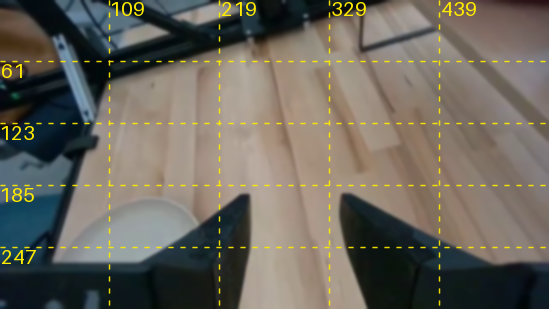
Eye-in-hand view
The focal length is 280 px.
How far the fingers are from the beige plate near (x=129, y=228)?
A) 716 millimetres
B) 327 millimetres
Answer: B) 327 millimetres
